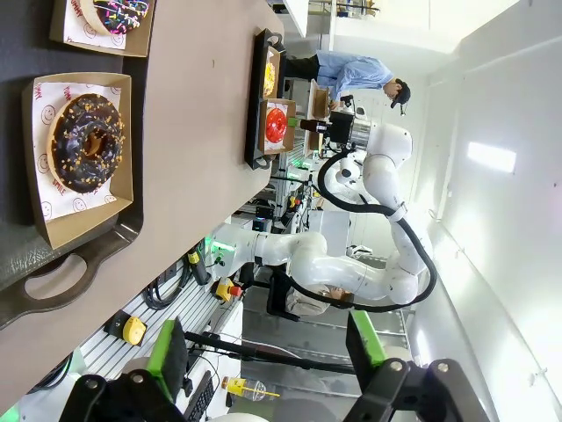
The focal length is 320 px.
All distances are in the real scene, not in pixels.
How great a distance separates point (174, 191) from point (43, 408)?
42.1cm

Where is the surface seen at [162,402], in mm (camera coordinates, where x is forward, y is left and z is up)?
(80, 34, -55)

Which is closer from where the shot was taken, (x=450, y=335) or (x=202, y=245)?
(x=202, y=245)

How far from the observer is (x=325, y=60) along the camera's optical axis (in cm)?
233.0

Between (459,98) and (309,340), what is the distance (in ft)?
12.454

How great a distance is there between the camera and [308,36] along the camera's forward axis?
153.18 inches

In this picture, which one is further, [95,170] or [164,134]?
[164,134]

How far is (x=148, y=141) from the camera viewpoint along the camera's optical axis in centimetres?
41.4

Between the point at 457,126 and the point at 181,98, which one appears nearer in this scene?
the point at 181,98

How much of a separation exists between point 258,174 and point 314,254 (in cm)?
32.1

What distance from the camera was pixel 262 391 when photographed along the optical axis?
1275 mm

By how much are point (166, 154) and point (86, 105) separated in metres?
0.233

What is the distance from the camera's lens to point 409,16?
138.56 inches

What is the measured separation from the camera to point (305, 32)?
1451 mm

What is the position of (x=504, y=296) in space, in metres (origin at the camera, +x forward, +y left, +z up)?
(2.062, -1.865, -0.646)

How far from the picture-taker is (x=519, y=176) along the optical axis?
6.850 feet

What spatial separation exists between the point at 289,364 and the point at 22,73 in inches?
34.46

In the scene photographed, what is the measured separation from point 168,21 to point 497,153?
123.41 inches

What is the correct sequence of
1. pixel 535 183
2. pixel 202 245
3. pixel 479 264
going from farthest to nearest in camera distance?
pixel 479 264 > pixel 535 183 > pixel 202 245

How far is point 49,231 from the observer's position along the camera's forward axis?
237 millimetres

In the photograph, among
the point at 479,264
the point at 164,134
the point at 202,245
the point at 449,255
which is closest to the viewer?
the point at 164,134

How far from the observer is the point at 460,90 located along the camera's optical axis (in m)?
3.441

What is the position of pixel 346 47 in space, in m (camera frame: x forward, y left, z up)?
(4.046, -1.018, 2.423)
